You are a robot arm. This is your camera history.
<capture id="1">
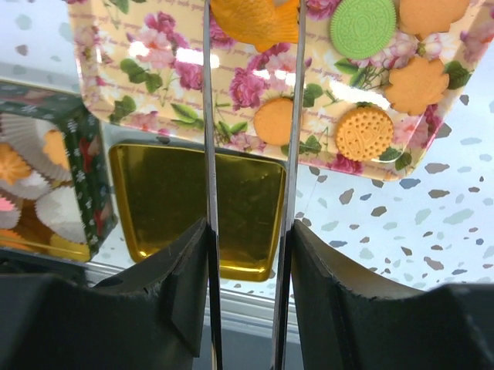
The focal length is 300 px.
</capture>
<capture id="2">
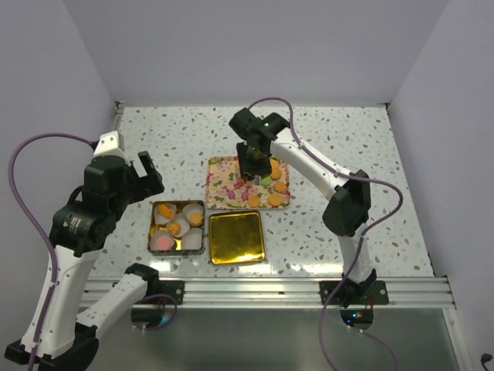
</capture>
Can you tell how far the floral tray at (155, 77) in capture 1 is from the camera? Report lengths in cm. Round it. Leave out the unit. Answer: 25
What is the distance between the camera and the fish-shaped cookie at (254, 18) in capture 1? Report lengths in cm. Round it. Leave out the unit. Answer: 18
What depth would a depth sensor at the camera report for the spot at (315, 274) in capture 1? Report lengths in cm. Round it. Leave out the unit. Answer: 9
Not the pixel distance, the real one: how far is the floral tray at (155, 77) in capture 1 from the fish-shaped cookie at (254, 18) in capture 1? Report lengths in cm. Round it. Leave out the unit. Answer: 11
